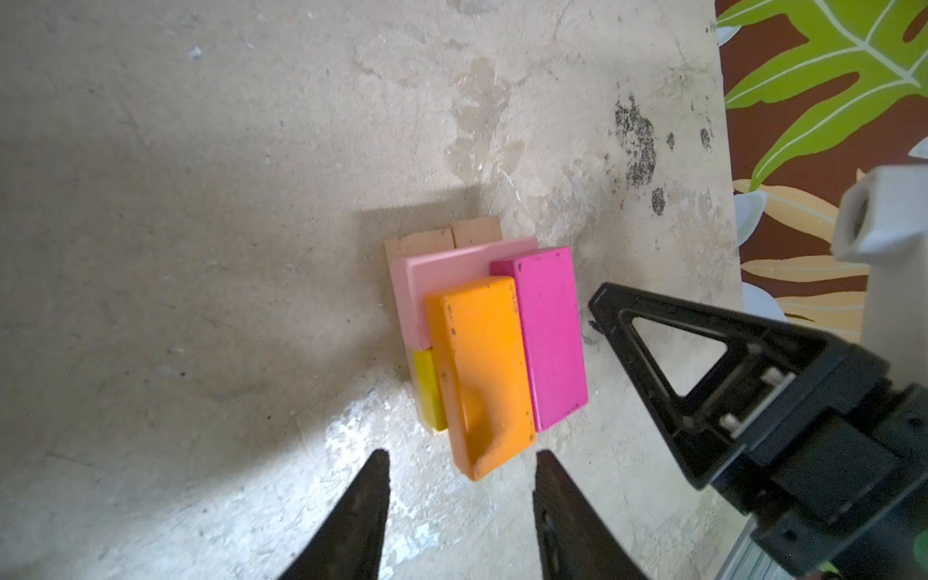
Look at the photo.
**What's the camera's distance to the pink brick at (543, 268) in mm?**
116 millimeters

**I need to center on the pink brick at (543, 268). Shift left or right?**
right

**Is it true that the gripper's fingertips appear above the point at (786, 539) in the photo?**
yes

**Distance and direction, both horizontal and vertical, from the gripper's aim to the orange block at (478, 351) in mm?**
right by 6 millimeters; up by 25 millimeters

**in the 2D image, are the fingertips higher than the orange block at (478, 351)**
no

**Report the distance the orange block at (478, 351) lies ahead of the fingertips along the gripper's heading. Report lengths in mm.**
21 millimeters

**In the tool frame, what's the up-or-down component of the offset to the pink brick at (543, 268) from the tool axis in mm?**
up by 41 millimeters

